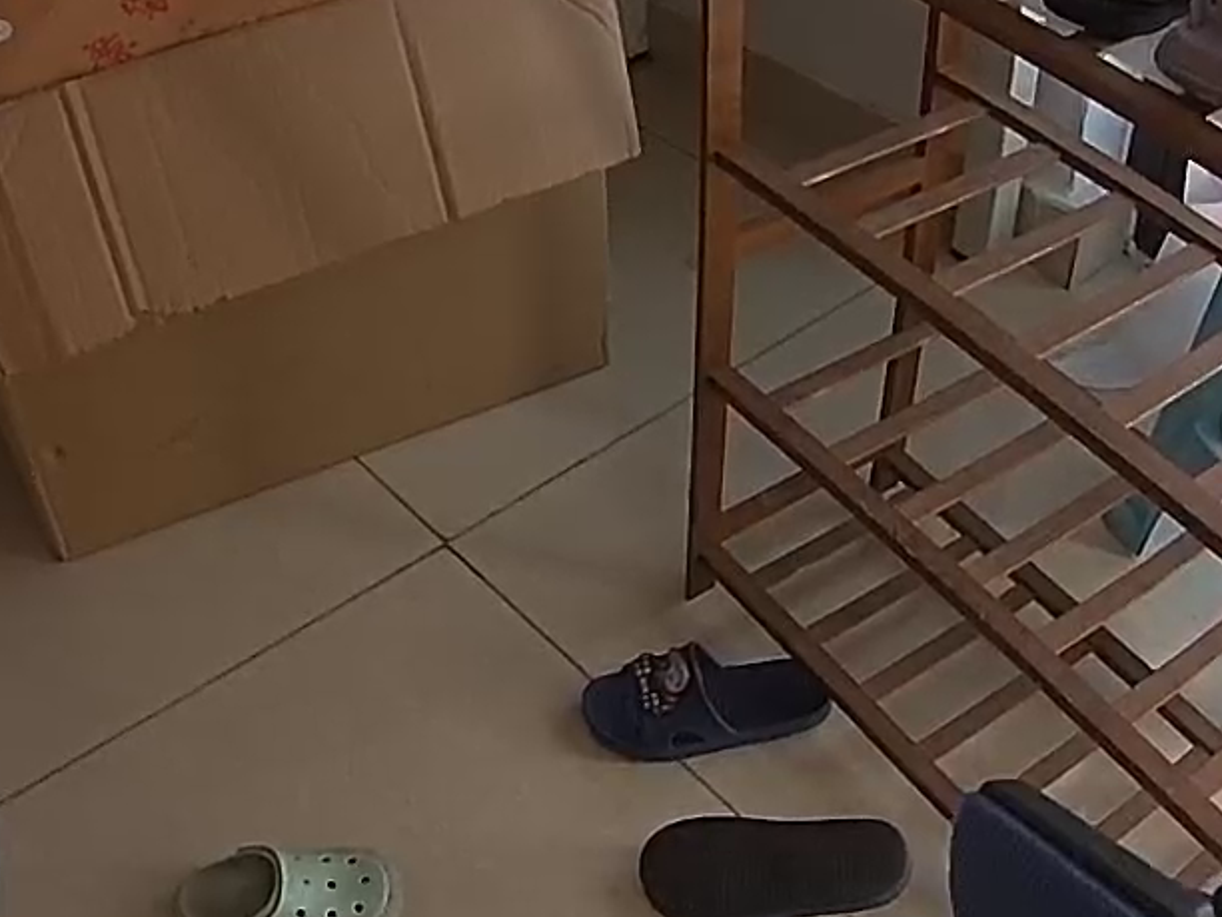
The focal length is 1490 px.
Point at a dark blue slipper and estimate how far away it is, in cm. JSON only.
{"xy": [671, 702], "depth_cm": 118.6}
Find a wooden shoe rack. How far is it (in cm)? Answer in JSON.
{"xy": [927, 568], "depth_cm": 99.2}
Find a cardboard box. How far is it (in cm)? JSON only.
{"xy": [262, 214], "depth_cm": 118.3}
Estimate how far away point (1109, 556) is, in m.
1.31
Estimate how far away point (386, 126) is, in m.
1.20
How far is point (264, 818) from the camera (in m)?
1.17
